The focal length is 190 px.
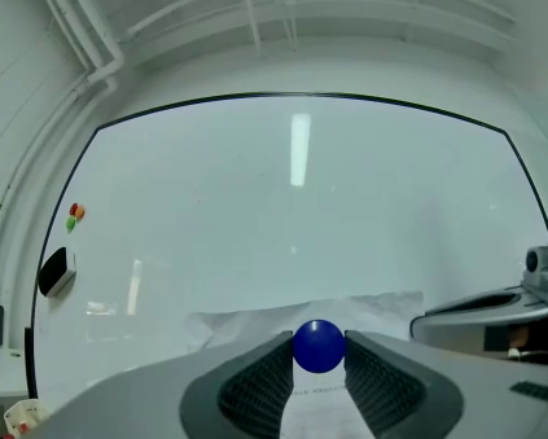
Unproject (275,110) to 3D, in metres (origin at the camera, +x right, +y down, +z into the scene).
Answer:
(-0.003, -0.210, 0.359)

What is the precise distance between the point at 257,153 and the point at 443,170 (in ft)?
1.074

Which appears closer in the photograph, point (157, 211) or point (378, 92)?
point (157, 211)

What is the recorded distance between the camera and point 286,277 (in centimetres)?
23.7

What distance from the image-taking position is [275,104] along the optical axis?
368mm

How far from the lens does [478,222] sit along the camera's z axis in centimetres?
21.6

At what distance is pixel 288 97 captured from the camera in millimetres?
372

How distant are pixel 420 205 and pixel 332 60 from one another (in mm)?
508

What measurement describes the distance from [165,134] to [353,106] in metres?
0.383

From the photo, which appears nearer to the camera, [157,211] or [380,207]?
[380,207]

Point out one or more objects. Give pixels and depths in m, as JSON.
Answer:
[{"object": "blue magnet", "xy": [318, 346], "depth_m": 0.101}]

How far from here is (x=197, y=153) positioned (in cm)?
34.3

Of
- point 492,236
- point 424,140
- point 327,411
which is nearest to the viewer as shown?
point 327,411

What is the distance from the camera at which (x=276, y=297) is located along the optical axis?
0.230 m

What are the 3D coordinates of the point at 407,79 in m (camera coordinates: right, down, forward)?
(0.325, -0.379, 0.378)

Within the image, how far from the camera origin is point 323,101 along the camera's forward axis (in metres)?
0.355

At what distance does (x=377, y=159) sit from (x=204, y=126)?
328mm

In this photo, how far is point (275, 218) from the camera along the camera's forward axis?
10.68 inches
